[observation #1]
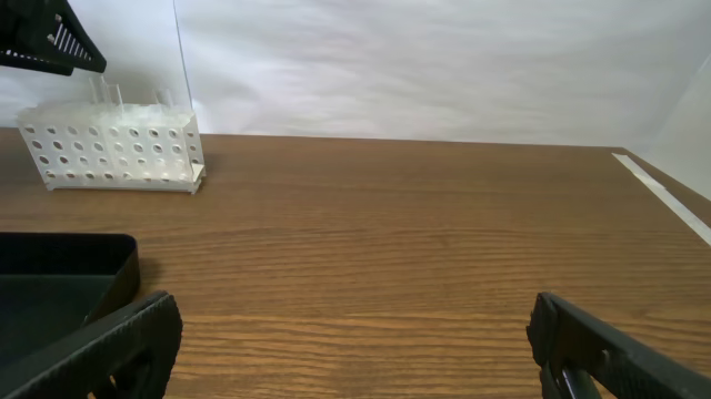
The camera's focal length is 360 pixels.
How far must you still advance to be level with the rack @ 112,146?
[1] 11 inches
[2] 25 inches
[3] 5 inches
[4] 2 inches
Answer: 1
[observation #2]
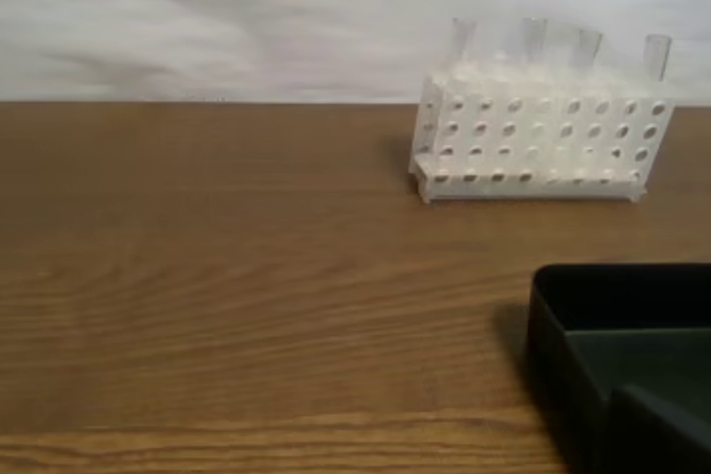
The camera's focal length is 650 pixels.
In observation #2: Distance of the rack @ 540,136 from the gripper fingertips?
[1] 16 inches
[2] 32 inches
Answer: 1
